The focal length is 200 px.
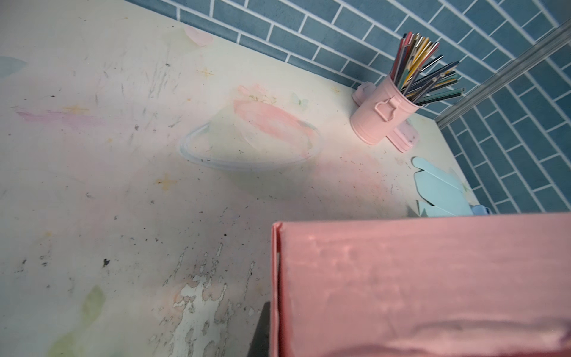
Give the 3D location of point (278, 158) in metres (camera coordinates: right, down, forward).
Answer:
(0.000, -0.059, 0.351)

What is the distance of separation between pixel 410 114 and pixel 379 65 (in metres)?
0.226

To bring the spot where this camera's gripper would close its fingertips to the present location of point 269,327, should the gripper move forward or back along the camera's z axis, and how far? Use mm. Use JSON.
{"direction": "back", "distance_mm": 18}

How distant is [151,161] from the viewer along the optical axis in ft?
0.859

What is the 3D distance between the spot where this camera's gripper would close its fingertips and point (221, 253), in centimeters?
17.1

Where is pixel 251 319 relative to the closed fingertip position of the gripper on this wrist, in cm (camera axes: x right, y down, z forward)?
(-3.0, 8.4, 13.9)

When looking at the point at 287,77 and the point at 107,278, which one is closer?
the point at 107,278

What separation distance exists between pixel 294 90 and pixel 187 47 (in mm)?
223

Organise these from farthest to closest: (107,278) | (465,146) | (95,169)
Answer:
(465,146) > (95,169) > (107,278)

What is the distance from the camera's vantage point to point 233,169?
0.305 metres

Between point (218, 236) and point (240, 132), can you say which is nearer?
point (218, 236)

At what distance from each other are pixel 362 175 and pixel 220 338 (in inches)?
14.41

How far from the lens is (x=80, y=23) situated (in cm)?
30.6

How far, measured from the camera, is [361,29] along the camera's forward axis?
0.471 m

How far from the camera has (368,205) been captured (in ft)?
1.294

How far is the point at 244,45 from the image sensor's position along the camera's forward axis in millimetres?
477

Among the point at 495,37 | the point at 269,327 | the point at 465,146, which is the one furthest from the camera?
the point at 465,146

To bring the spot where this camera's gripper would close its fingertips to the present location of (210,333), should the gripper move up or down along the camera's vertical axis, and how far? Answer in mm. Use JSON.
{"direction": "down", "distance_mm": 86}

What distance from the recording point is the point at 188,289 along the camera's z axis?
8.68 inches

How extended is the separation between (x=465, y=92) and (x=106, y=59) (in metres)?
0.974

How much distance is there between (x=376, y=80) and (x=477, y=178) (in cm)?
46.5

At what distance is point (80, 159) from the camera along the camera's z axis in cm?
23.1

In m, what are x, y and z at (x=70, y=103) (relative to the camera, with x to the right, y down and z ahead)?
(-0.261, -0.108, 0.252)

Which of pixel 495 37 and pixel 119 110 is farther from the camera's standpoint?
pixel 495 37

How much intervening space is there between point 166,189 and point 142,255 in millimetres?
78

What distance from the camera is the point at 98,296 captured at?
19.0cm

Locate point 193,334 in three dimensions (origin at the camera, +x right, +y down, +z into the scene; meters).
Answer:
(-0.087, 0.134, 0.206)
